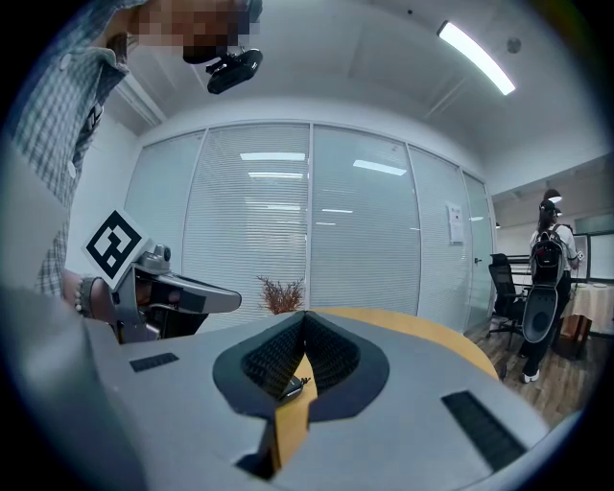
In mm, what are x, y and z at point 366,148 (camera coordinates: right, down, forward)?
(559, -914, 1193)

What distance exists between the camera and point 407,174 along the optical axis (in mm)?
1205

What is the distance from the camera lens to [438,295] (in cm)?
112.6

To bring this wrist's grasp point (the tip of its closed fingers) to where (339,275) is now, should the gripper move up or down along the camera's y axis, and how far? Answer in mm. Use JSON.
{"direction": "down", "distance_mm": 198}

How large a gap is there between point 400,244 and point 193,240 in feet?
5.756

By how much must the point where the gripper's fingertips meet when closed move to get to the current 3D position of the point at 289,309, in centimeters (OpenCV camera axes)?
(-7.1, 22.5, 46.4)

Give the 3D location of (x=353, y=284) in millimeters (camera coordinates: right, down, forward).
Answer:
(355, 324, 1075)

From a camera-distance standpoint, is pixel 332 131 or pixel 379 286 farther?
pixel 332 131

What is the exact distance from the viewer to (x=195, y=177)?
1.050 m

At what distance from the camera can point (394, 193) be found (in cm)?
117.1

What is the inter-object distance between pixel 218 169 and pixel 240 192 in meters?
0.341

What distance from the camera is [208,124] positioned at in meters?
1.098

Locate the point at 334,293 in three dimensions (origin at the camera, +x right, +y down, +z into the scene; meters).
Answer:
(0.201, 0.390, 1.058)

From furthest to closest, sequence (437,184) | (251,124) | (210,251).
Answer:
1. (437,184)
2. (251,124)
3. (210,251)

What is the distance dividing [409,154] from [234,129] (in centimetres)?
182.3

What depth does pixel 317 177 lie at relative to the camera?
1126 millimetres

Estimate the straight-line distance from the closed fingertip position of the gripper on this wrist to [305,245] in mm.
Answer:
970

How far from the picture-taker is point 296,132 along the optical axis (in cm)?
115.3

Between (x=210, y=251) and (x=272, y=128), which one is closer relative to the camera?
(x=210, y=251)

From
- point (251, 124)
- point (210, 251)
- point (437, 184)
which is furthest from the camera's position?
point (437, 184)

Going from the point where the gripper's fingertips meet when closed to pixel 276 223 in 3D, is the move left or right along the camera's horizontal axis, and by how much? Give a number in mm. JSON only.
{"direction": "left", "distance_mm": 229}

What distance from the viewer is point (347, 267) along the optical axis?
42.65 inches

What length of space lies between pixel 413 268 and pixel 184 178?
2266 millimetres

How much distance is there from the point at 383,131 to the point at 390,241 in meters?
1.195

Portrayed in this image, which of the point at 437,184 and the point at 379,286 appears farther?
the point at 437,184

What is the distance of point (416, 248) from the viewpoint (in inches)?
45.01

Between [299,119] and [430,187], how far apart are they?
1.518 meters
